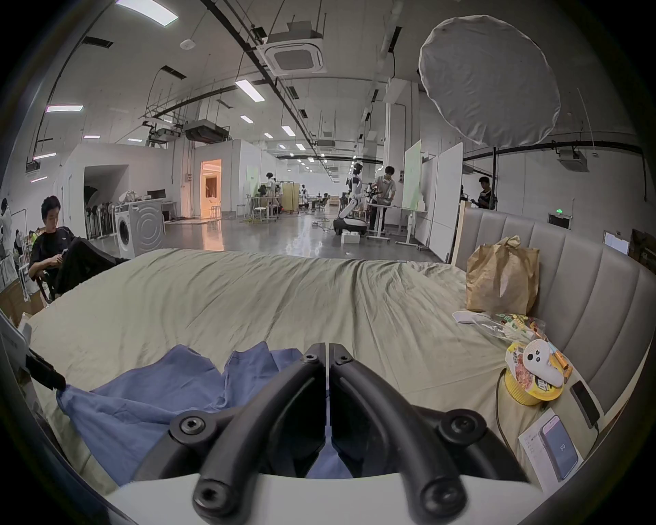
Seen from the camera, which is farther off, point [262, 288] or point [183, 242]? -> point [183, 242]
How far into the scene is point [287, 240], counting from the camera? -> 11.9 feet
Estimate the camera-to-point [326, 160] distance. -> 21.6 feet
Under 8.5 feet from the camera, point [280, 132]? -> no
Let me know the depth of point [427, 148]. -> 16.7 feet
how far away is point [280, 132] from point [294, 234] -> 16.7 feet
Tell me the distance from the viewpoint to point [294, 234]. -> 13.5 feet
